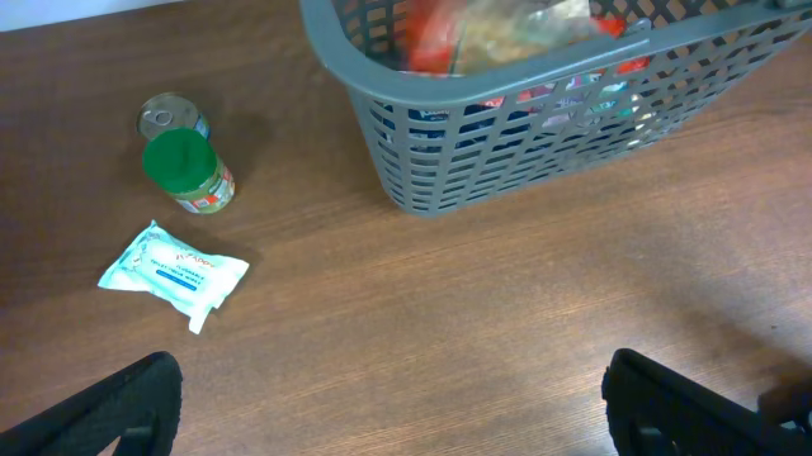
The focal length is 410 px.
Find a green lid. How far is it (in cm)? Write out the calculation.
Position in the image: (179, 153)
Edges: (157, 137), (203, 183)
Size in pixels = sqrt((203 - 157)**2 + (183 - 137)**2) = 65 px
Actual size ~ 6.7 cm
Distance = focal length * actual size / size in pixels = 410 * 6.7 / 65 = 42.3 cm
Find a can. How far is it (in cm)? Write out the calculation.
Position in the image: (168, 113)
Edges: (138, 116), (203, 115)
Size in pixels = sqrt((203 - 138)**2 + (116 - 115)**2) = 65 px
Actual size ~ 7.6 cm
Distance = focal length * actual size / size in pixels = 410 * 7.6 / 65 = 47.9 cm
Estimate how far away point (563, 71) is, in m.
0.22
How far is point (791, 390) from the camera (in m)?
0.42
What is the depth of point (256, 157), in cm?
51.1
